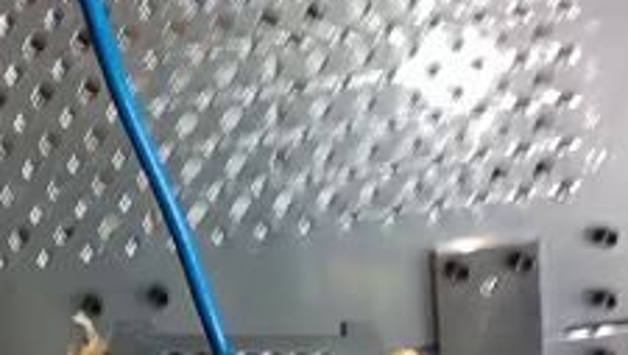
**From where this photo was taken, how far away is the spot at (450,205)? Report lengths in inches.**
15.6in

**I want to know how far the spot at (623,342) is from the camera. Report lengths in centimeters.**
42.2cm

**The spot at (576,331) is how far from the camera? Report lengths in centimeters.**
41.7cm

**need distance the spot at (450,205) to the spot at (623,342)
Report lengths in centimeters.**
11.4cm

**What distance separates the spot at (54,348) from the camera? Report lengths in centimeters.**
37.4cm

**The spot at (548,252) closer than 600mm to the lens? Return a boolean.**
True

